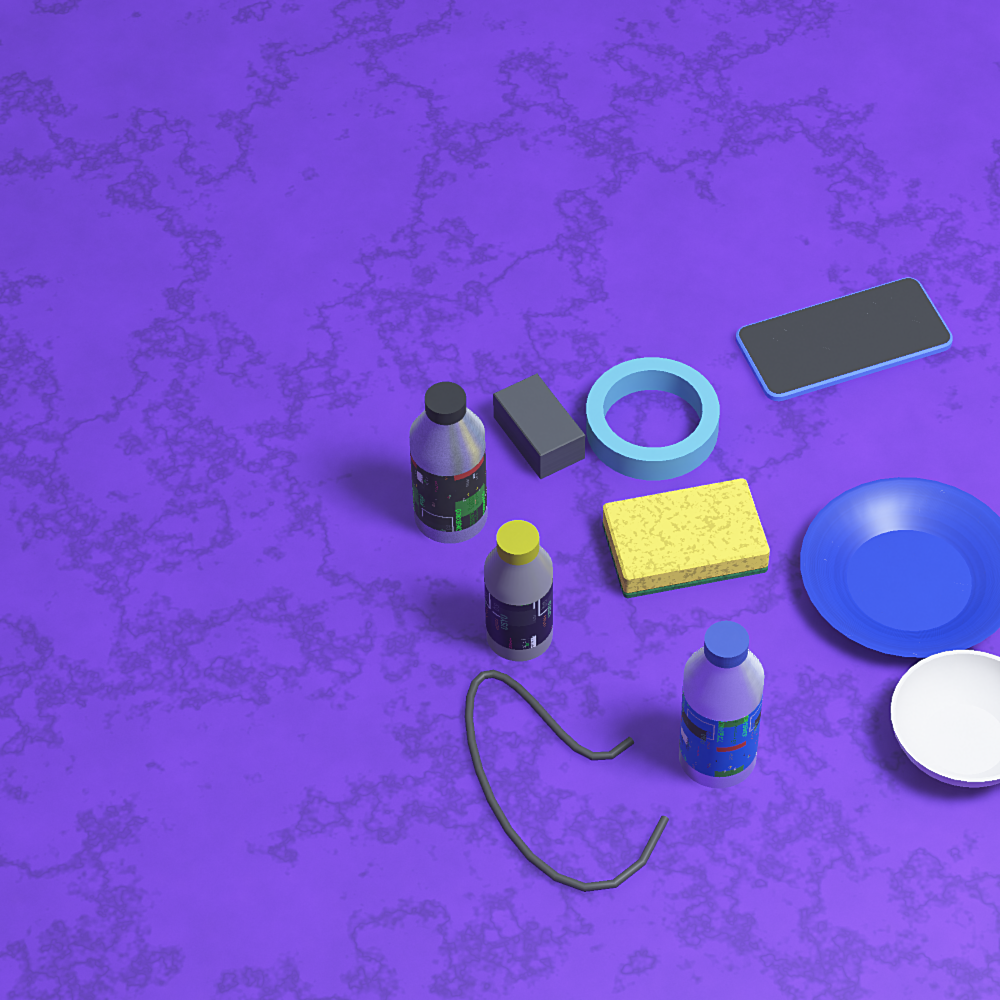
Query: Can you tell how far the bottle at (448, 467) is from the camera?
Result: Around 2.17 metres
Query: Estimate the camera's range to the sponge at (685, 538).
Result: Around 2.21 metres
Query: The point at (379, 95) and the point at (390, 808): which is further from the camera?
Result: The point at (379, 95)
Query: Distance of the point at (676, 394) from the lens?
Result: Around 2.33 metres
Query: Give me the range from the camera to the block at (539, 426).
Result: Around 2.27 metres
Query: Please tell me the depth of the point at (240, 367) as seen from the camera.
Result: Around 2.35 metres
